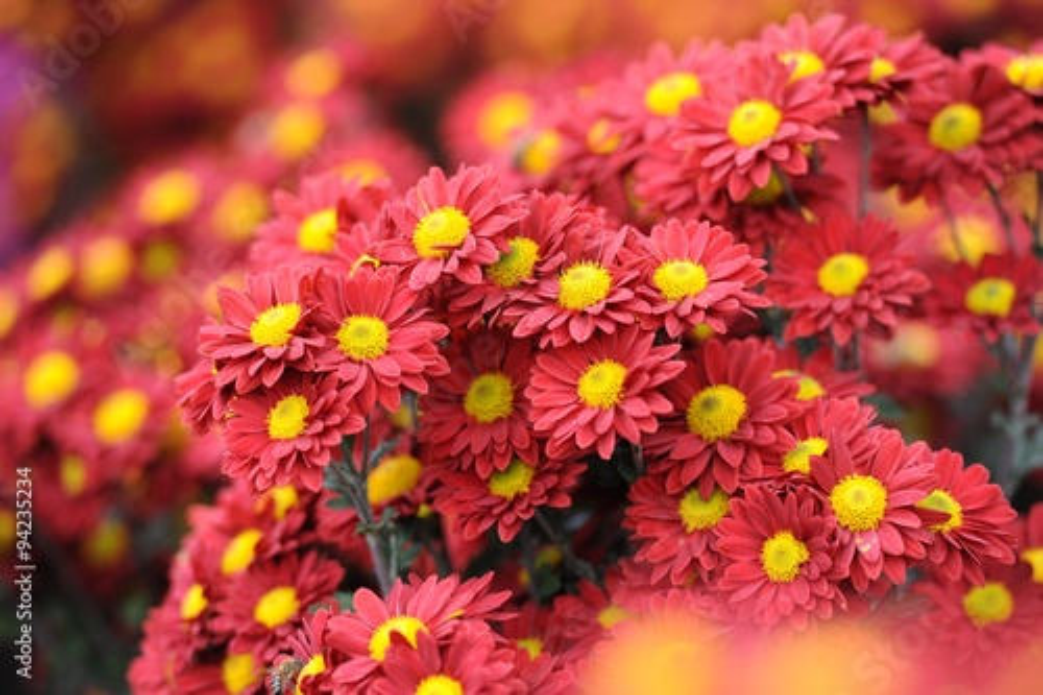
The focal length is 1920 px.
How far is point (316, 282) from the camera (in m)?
0.531
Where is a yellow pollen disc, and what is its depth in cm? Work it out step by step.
Position in the image: (716, 412)
Edge pixels: (689, 430), (741, 393)
Apparent size = √((741 - 689)² + (430 - 393)²) = 64 px
Actual size ≈ 1.8 cm
Distance = focal length × actual size / apparent size = 1920 × 1.8 / 64 = 54.0 cm
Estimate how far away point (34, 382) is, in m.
0.747
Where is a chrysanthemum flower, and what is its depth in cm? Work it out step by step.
Position in the image: (754, 126)
Edge pixels: (689, 168), (827, 84)
Apparent size = √((827 - 689)² + (168 - 84)²) = 162 px
Actual size ≈ 4.9 cm
Distance = focal length × actual size / apparent size = 1920 × 4.9 / 162 = 58.1 cm
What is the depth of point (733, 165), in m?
0.584
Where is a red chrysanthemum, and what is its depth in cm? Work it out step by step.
Position in the image: (601, 391)
Edge pixels: (532, 424), (678, 347)
Apparent size = √((678 - 532)² + (424 - 347)²) = 165 px
Actual size ≈ 4.5 cm
Distance = focal length × actual size / apparent size = 1920 × 4.5 / 165 = 52.4 cm
